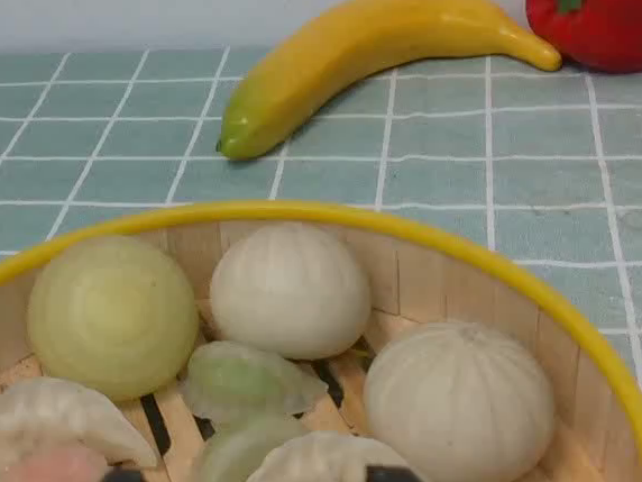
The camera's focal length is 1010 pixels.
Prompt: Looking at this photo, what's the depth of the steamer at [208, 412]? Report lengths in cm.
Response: roughly 32.5 centimetres

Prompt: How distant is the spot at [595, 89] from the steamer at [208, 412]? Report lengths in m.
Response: roughly 0.274 metres

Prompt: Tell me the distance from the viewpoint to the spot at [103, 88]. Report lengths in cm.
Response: roughly 53.3 centimetres

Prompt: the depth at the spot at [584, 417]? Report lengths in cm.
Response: roughly 29.6 centimetres

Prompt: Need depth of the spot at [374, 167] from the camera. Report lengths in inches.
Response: roughly 18.0 inches

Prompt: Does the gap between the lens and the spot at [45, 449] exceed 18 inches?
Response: no

